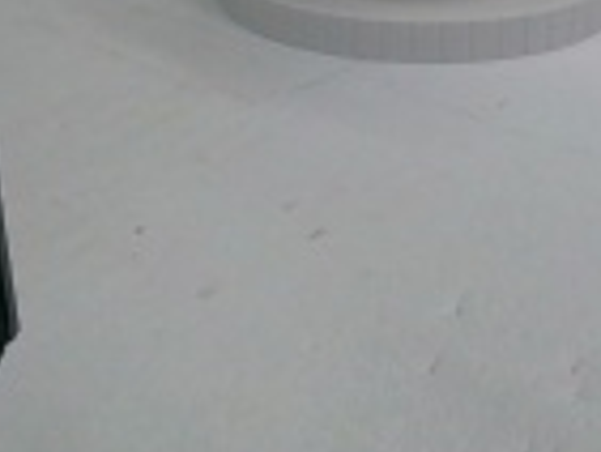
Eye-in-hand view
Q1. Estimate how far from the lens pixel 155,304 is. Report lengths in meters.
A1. 0.207 meters

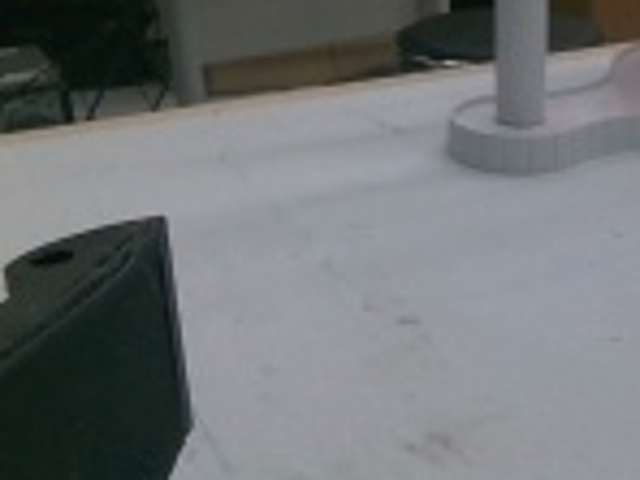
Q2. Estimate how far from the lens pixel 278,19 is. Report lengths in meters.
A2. 1.937 meters

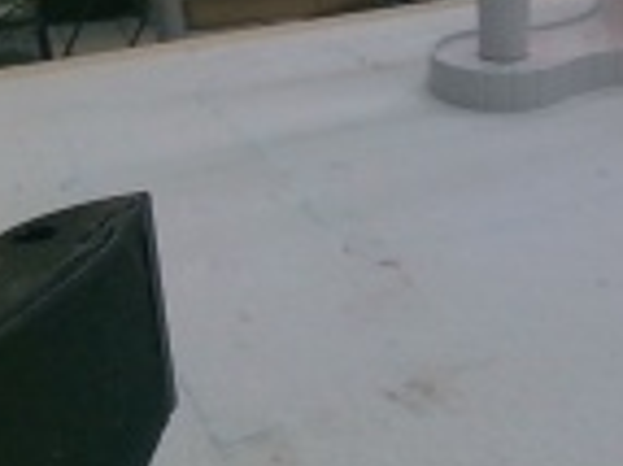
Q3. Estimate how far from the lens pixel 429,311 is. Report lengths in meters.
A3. 0.234 meters

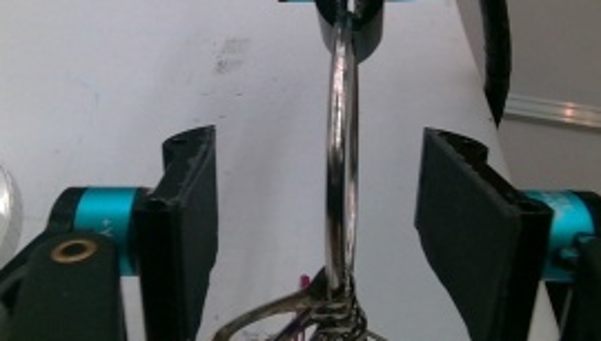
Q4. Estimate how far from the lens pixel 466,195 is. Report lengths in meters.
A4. 0.089 meters

